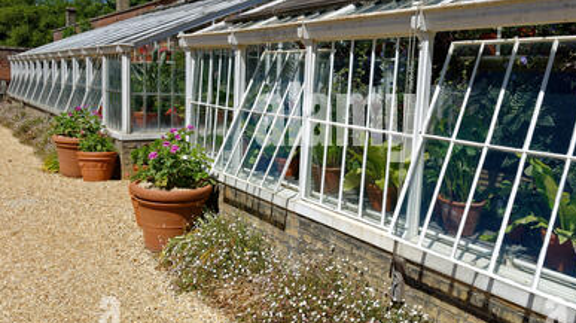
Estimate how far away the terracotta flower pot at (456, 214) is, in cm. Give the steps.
Endpoints: (437, 198), (485, 205)
Physical span ≈ 33.5 cm
Span in the image = √((485 − 437)² + (205 − 198)²) = 49 px
Focal length ≈ 480 px
Depth = focal length × physical span ÷ span in the image = 480 × 33.5 ÷ 49 = 328.2 cm
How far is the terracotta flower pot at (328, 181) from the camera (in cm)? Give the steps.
Endpoints: (328, 166), (328, 193)
Physical span ≈ 25.2 cm
Span in the image = 193 − 166 = 27 px
Depth = focal length × physical span ÷ span in the image = 480 × 25.2 ÷ 27 = 448.0 cm
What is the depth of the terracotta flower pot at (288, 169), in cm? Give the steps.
Endpoints: (294, 154), (294, 180)
Physical span ≈ 26.4 cm
Span in the image = 180 − 154 = 26 px
Depth = focal length × physical span ÷ span in the image = 480 × 26.4 ÷ 26 = 487.4 cm
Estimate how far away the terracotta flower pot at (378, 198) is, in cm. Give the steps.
Endpoints: (366, 195), (397, 195)
Physical span ≈ 25.4 cm
Span in the image = 397 − 366 = 31 px
Depth = focal length × physical span ÷ span in the image = 480 × 25.4 ÷ 31 = 393.3 cm
